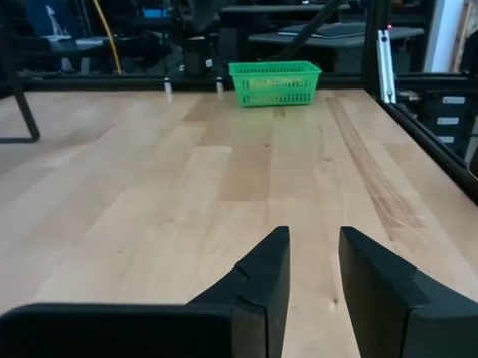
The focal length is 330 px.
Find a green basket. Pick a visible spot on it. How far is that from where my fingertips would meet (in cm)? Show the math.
Where the fingertips would meet: at (311, 241), depth: about 11.0 cm
Green basket: at (274, 82), depth: about 53.8 cm
Forward = object depth - fingertip depth = 53.8 - 11.0 = 42.8 cm
Right of the fingertips: about -2.2 cm
Down from the fingertips: about -18.6 cm
Straight-line distance = sqrt(forward^2 + right^2 + down^2) = sqrt(42.8^2 + (-2.2)^2 + (-18.6)^2) = 46.7 cm
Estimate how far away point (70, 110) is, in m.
0.562
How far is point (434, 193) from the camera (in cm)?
30.9
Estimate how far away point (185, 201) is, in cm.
30.1
